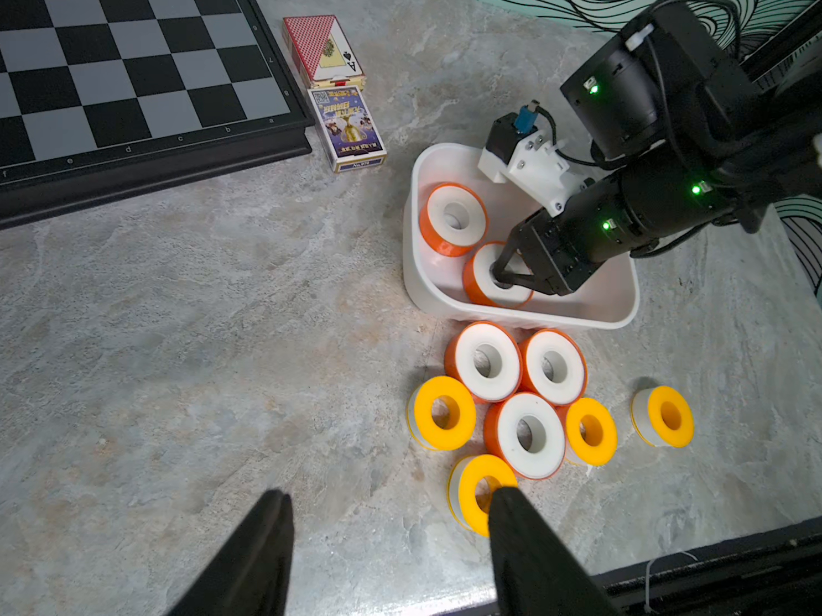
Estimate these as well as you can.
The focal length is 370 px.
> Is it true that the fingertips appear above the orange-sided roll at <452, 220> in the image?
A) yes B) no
B
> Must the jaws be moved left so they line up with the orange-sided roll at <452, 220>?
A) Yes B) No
B
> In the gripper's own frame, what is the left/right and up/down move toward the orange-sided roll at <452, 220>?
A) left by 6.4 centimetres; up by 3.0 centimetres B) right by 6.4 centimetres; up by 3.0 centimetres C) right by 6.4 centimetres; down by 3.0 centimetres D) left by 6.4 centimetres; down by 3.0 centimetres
C
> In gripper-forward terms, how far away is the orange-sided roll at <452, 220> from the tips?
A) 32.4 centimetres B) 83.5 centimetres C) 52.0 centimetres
A
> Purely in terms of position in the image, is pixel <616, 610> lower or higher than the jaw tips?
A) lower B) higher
A
